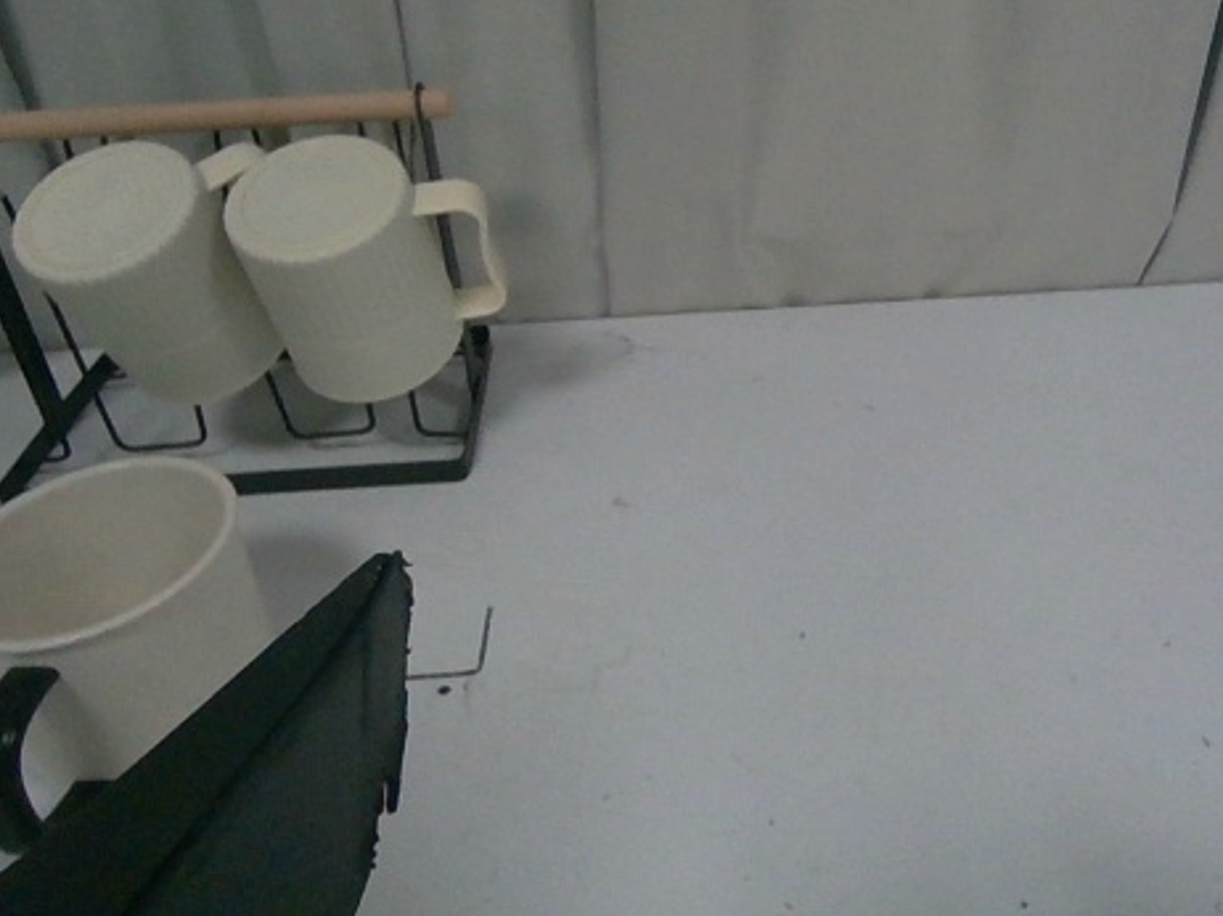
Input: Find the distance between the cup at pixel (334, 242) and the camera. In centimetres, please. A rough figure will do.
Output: 42
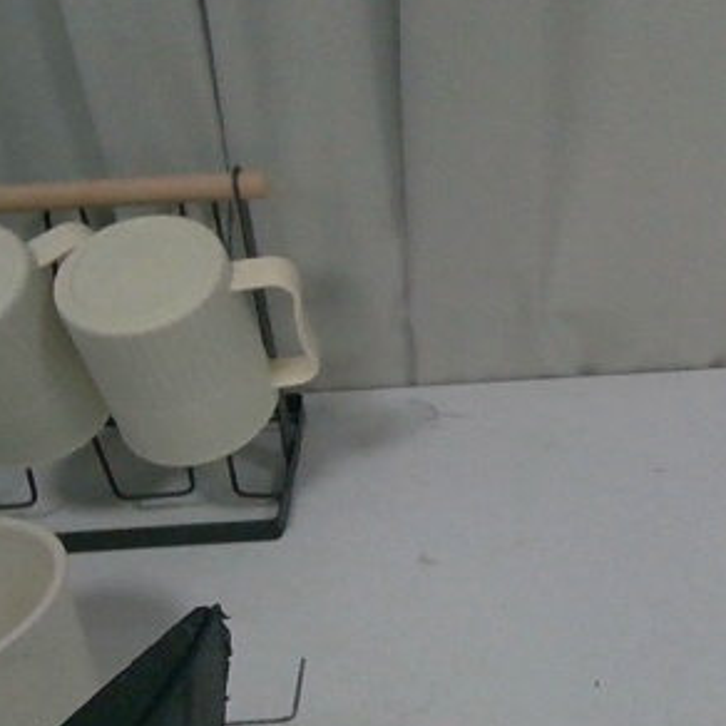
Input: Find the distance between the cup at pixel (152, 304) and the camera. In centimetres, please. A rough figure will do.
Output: 42
